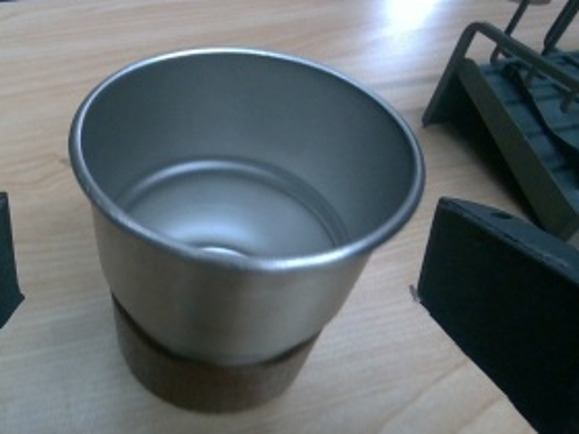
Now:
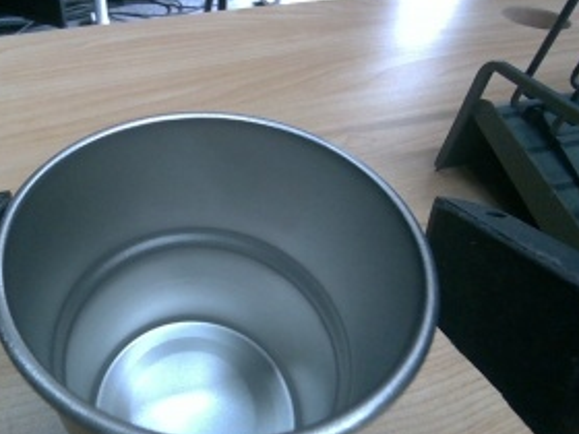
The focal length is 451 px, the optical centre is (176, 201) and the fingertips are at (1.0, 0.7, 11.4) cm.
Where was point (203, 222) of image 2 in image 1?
[221, 150]
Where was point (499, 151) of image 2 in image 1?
[479, 105]
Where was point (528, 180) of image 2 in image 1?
[504, 130]
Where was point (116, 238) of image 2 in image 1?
[148, 162]
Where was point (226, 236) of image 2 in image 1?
[241, 164]
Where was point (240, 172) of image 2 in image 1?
[259, 102]
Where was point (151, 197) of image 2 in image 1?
[182, 123]
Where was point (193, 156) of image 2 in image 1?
[219, 87]
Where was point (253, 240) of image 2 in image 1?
[265, 166]
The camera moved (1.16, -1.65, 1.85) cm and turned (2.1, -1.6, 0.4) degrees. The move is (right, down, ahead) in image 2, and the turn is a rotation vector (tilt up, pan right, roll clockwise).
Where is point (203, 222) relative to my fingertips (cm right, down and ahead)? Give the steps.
Match in image 1: (221, 150)
Lens distortion: small
Without the rotation = (221, 150) rotated by (-2.1, 1.6, -0.4) degrees = (233, 166)
Parallax in y = 166 - 222 = -56 px
Pixels from centre = 166 - 201 = -35 px
Depth = (focal length · move down - pixels from centre · move ahead) / parallax = (451 · (-1.65) - (-35) · 1.85) / (-56) = (-744.15 - (-64.75)) / (-56) = -679.4 / (-56) = 12.1 cm
Right of the camera = (x - centre x) · depth / focal length = (203 - 176) · 12.1 / 451 = 0.7 cm
Down from the camera = (y - centre y) · depth / focal length = (222 - 201) · 12.1 / 451 = 0.6 cm
Offset = (right, down, depth) - fingertips = (0.7, 0.6, 12.1) - (1.0, 0.7, 11.4) = (-0.3, -0.1, 0.7) cm
Between the fingers? maybe
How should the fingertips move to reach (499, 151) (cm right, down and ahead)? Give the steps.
Match in image 1: (479, 105)
Lens distortion: small
Without the rotation = (479, 105) rotated by (-2.1, 1.6, -0.4) degrees = (495, 118)
Parallax in y = 118 - 151 = -33 px
Pixels from centre = 118 - 201 = -83 px
Depth = (focal length · move down - pixels from centre · move ahead) / parallax = (451 · (-1.65) - (-83) · 1.85) / (-33) = (-744.15 - (-153.55)) / (-33) = -590.6 / (-33) = 17.9 cm
Right of the camera ≈ 13.0 cm
Down from the camera ≈ -2.0 cm
Offset = (right, down, depth) - fingertips = (13.0, -2.0, 17.9) - (1.0, 0.7, 11.4) = (12.0, -2.7, 6.5) cm
Between the fingers? no
